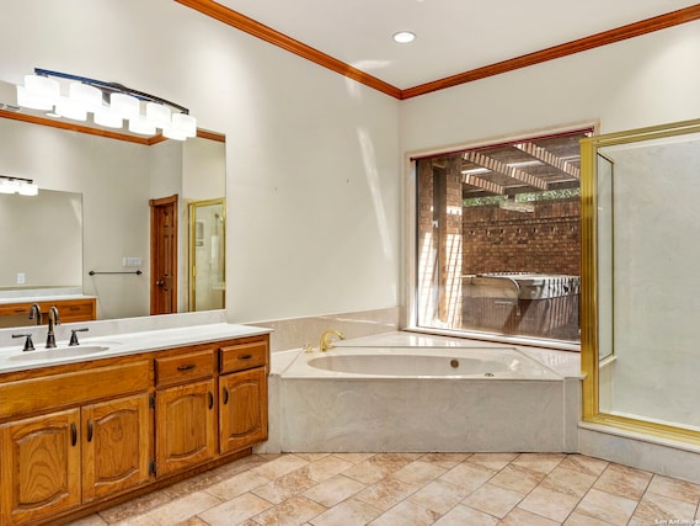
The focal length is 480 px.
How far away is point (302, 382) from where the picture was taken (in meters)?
2.98

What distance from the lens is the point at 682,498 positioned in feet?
7.68

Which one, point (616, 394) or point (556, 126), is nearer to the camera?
point (616, 394)

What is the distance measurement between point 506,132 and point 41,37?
123 inches

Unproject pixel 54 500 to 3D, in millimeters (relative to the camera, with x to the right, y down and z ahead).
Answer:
(-1235, 995, 2064)

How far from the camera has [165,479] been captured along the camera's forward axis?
252cm

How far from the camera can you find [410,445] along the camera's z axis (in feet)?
9.75

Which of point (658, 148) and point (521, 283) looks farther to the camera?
point (521, 283)

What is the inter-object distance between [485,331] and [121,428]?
294 centimetres

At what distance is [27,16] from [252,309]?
2.00m

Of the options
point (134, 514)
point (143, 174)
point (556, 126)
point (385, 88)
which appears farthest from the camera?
point (385, 88)

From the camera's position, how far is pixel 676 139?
2.87 m

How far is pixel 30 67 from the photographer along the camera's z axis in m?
2.42

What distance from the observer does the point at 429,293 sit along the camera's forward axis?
4.55 meters

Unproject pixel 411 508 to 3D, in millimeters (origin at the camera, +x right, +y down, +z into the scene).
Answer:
(297, 1175, 2305)

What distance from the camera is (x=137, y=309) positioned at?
2824mm

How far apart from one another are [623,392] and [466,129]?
2.36 meters

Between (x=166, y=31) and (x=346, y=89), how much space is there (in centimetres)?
153

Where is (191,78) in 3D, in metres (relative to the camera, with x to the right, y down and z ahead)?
(-0.98, -1.14, 3.01)

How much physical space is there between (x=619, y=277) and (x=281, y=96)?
266cm

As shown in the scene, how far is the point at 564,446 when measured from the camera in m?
2.90

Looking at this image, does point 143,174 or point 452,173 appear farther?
point 452,173

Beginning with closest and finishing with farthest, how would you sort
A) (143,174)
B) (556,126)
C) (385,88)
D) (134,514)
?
(134,514)
(143,174)
(556,126)
(385,88)
